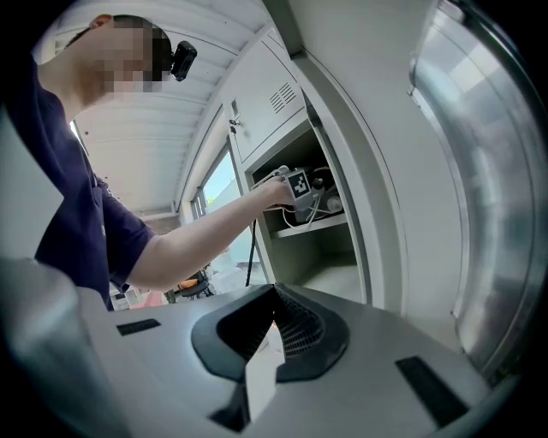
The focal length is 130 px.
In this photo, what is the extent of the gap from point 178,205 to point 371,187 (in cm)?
450.0

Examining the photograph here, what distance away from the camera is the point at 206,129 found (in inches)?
56.24

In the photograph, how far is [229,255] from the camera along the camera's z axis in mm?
1340

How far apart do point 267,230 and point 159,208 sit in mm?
4552

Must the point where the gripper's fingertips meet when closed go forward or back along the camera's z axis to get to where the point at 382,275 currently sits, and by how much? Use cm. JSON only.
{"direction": "back", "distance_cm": 2.4}

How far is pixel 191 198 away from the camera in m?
3.172

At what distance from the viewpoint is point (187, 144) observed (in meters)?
1.734

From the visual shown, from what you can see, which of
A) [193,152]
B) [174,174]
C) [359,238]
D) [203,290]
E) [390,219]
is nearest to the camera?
[390,219]

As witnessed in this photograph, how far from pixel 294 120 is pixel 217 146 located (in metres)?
1.968

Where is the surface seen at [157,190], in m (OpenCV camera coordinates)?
(-2.882, -0.704, 2.495)

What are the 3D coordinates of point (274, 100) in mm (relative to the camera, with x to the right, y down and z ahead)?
(-1, -299, 259)

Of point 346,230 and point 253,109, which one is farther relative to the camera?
point 346,230

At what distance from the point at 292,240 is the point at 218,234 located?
0.966 feet

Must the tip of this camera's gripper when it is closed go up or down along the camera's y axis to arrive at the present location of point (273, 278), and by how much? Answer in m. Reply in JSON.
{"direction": "down", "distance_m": 0.126}

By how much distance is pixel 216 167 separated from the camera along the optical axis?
7.030 feet

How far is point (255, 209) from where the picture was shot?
0.829 ft

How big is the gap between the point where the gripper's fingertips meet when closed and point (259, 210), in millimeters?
168

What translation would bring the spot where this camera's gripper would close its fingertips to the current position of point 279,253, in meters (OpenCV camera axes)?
(0.022, 0.056, 0.292)

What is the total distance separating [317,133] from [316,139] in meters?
0.101

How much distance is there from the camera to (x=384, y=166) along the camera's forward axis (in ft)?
0.221

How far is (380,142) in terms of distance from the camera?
61 millimetres

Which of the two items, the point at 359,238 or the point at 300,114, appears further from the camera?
the point at 300,114

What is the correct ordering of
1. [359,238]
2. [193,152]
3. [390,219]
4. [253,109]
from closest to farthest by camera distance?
[390,219], [359,238], [253,109], [193,152]

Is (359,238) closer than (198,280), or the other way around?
(359,238)

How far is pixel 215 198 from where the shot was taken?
7.439ft

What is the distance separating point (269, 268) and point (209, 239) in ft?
0.722

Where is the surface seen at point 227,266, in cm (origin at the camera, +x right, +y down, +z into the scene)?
(-50.7, 51.0, 129.6)
